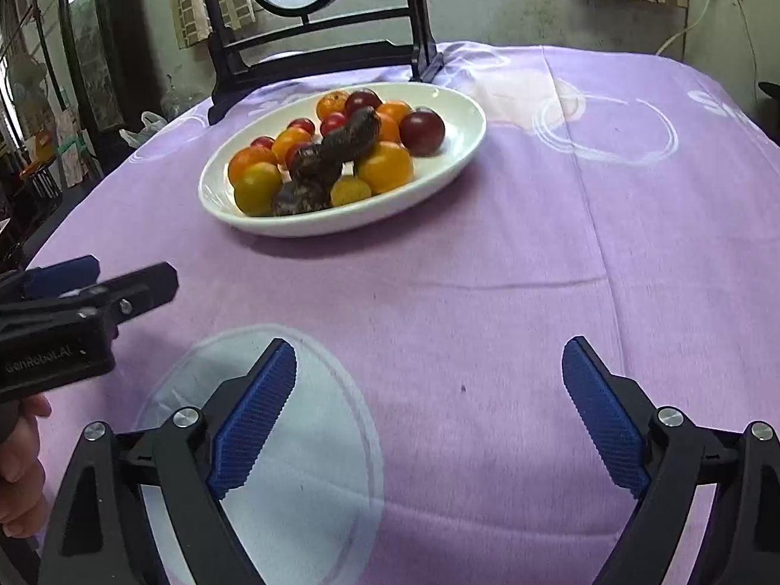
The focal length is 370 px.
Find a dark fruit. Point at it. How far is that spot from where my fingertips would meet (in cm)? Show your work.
Where the fingertips would meet: pixel (433, 343), depth ≈ 12.9 cm
Dark fruit: pixel (420, 128), depth ≈ 28.4 cm
Forward = object depth - fingertip depth = 28.4 - 12.9 = 15.5 cm
Right of the fingertips ≈ -0.9 cm
Down from the fingertips ≈ -12.8 cm
Straight-line distance = √(forward² + right² + down²) = √(15.5² + (-0.9)² + (-12.8)²) = 20.1 cm
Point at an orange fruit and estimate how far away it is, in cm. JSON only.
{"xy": [251, 155], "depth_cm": 26.4}
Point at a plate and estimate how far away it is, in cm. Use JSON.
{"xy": [466, 123], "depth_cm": 31.0}
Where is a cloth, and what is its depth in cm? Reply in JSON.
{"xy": [429, 469], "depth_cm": 13.1}
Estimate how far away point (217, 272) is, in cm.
23.1
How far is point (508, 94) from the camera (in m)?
0.382
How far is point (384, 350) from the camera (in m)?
0.178
